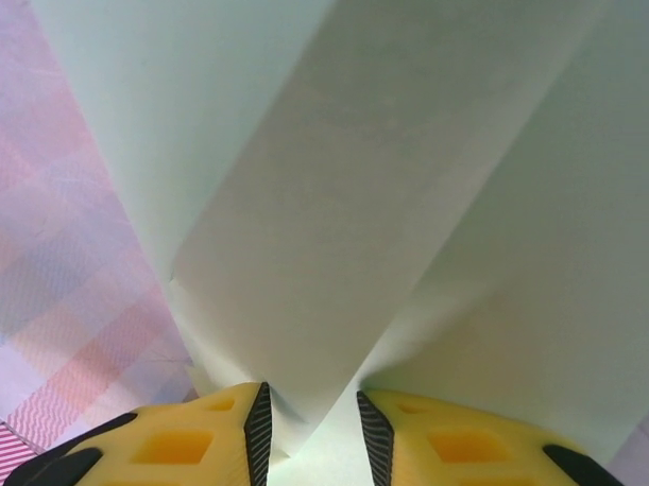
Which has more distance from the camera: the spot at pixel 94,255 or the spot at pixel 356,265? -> The spot at pixel 94,255.
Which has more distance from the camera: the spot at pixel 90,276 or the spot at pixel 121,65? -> The spot at pixel 90,276.
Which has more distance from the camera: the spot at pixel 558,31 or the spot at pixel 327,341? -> The spot at pixel 327,341.
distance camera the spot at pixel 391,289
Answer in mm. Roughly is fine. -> 68mm.
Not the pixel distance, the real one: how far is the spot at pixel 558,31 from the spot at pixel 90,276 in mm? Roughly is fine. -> 125mm.
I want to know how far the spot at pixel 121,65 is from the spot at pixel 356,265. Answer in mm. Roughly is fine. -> 49mm.
